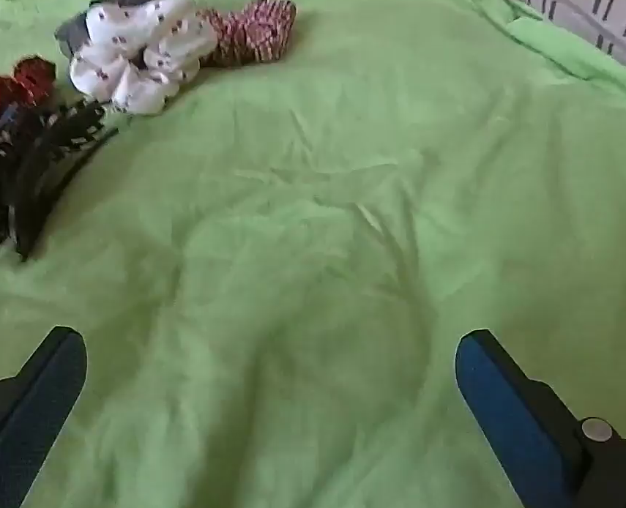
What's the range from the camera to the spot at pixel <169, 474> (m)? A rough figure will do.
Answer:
~0.12 meters.
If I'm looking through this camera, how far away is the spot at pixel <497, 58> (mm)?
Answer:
~297 millimeters.
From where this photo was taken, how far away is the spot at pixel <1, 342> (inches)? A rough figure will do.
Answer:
~6 inches.
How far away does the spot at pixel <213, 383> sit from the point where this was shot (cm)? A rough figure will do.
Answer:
~14 centimeters.
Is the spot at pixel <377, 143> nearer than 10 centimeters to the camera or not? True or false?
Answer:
False.
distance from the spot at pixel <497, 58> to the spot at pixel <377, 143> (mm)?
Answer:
~149 millimeters.
